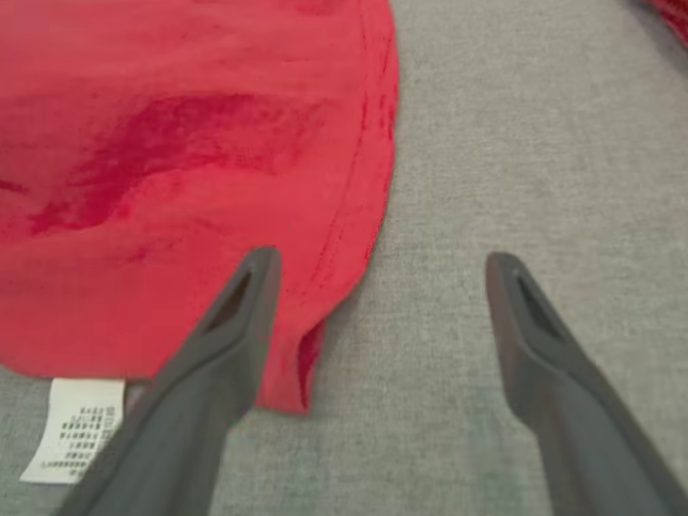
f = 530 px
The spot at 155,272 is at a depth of 7.0 inches.
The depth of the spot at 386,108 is 8.3 inches.
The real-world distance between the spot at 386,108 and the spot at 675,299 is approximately 5.0 inches.
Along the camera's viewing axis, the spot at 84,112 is 7.5 inches out.
